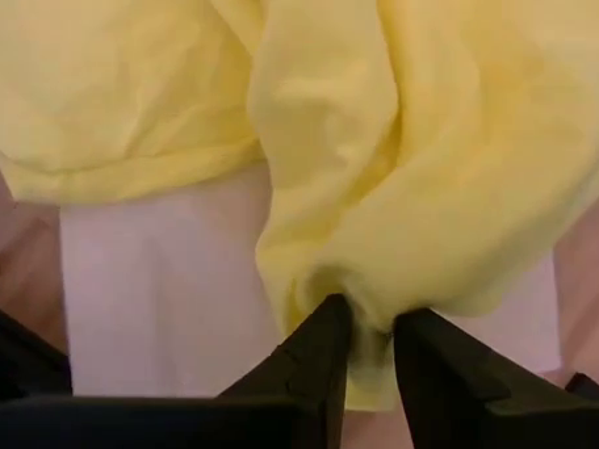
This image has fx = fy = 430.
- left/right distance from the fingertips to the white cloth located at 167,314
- Left by 2.5 inches.
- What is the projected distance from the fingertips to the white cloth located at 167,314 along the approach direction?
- Roughly 1.4 inches.
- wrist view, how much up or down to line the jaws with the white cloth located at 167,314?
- Down by 0.8 inches.
